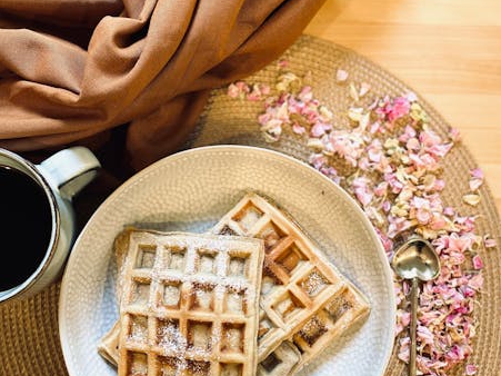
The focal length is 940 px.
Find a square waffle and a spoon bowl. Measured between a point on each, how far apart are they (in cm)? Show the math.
Square waffle: at (269, 369), depth ~ 63.3 cm
Spoon bowl: at (417, 260), depth ~ 65.8 cm
Gap in the image plane ~ 12.7 cm
Depth gap = 65.8 - 63.3 = 2.5 cm
Distance = sqrt(gap in the image plane**2 + depth gap**2) = sqrt(12.7**2 + 2.5**2) = 12.9 cm
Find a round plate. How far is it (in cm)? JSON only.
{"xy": [199, 209], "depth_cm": 67.1}
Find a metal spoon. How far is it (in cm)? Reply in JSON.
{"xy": [413, 270], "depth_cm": 65.7}
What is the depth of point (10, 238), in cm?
61.5
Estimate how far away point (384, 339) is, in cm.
62.7
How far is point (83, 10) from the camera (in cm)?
62.8
